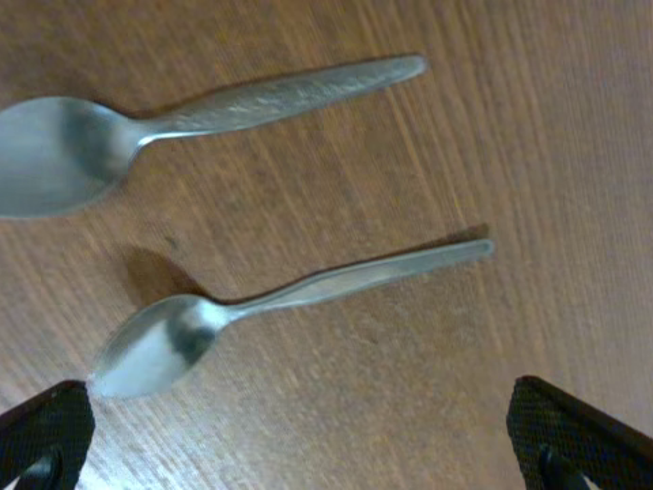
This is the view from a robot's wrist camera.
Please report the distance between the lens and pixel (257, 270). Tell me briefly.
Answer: From the lens, pixel (257, 270) is about 5.7 inches away.
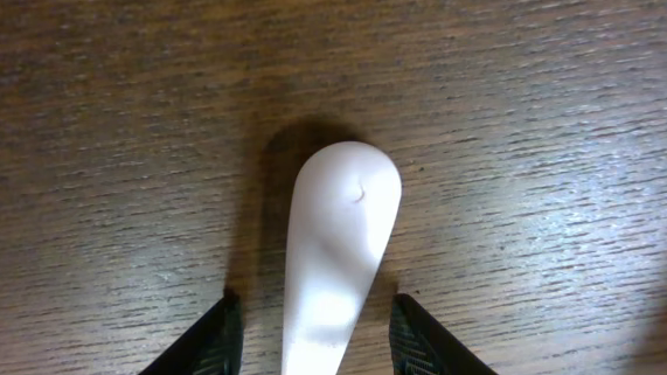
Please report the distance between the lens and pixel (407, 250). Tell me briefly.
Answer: From the lens, pixel (407, 250) is about 3.6 inches away.
